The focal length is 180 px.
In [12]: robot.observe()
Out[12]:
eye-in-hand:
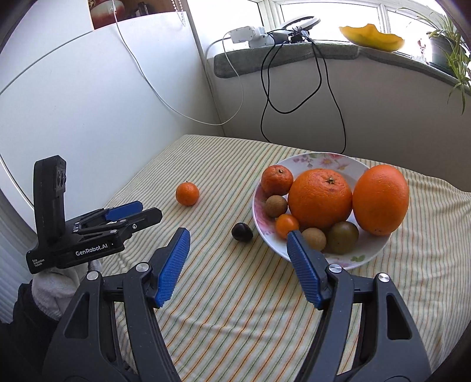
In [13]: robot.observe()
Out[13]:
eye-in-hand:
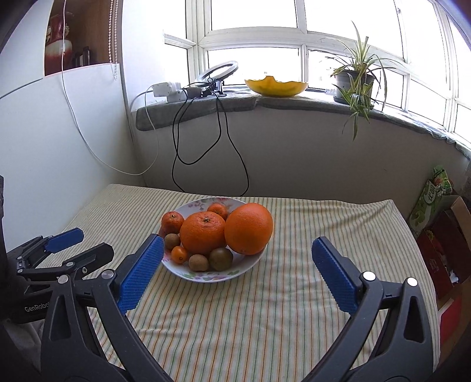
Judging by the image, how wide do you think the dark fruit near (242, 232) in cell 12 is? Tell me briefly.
Probably around 25 mm.

